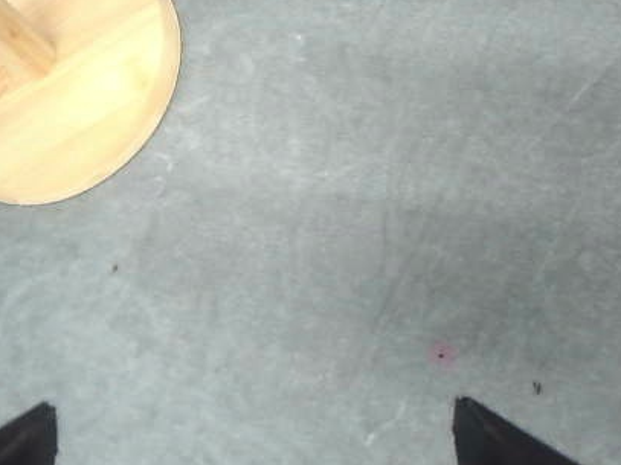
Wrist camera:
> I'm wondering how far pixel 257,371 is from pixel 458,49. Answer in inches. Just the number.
6.7
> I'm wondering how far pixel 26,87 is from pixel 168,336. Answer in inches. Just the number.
6.1
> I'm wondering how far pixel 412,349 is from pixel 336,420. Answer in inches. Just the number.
1.7
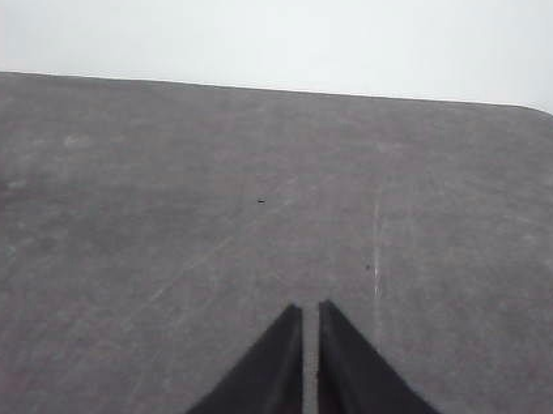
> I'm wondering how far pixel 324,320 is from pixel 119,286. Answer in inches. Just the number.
10.5
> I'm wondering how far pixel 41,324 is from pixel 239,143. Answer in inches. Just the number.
11.2
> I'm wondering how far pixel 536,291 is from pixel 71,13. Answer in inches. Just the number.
22.3
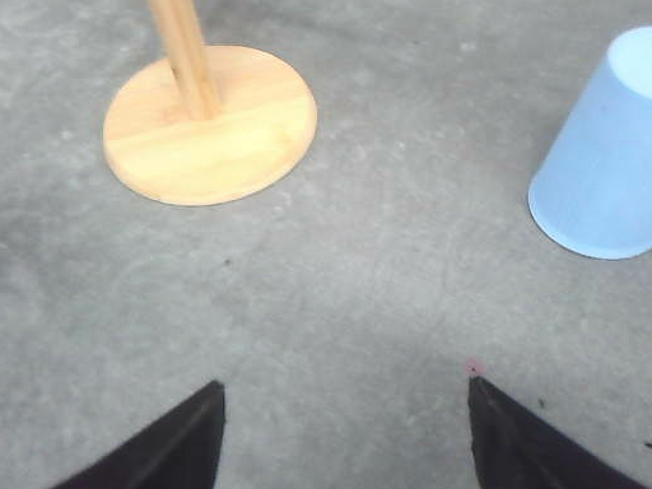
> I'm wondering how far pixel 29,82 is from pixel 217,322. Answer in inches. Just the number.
10.8
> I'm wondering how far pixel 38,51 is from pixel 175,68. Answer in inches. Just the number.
7.2
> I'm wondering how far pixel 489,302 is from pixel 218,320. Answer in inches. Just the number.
6.1
